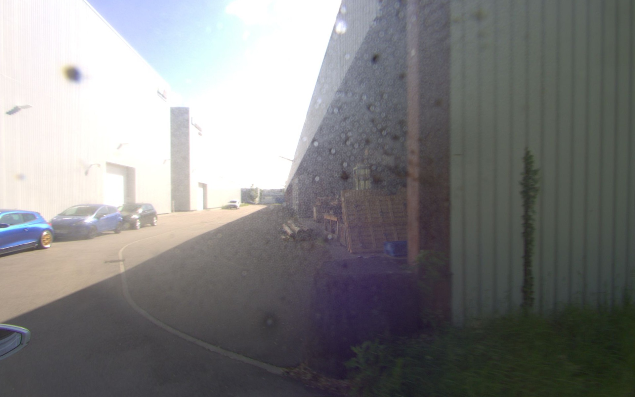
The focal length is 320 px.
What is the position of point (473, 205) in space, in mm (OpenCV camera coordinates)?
(1631, 13, 3411)

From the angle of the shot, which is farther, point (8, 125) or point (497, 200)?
point (8, 125)

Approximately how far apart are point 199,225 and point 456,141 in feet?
70.7

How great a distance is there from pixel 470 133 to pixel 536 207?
3.53 ft

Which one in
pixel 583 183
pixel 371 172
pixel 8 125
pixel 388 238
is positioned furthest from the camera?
pixel 8 125

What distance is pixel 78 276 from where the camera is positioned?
23.9 ft

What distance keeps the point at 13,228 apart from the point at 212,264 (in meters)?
7.19

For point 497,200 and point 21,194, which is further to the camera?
point 21,194

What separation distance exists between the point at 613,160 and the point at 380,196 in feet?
19.0

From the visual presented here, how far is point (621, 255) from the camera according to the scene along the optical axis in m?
3.65

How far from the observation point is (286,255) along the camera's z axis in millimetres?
8759

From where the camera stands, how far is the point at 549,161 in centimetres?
353

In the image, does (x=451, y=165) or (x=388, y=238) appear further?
(x=388, y=238)

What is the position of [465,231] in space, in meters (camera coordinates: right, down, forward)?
(1.55, 0.27, 3.42)

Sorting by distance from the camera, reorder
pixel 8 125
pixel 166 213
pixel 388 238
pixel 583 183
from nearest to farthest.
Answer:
pixel 583 183 → pixel 388 238 → pixel 8 125 → pixel 166 213

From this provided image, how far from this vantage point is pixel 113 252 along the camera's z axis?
35.3ft

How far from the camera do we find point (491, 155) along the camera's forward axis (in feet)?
11.3

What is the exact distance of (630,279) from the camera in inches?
143

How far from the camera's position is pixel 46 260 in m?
9.19

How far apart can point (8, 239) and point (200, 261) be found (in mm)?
6283

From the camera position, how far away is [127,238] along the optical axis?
14524mm

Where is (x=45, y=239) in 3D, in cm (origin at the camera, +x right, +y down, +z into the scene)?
(-945, 116, 1124)

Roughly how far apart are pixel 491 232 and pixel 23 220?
13.4 metres
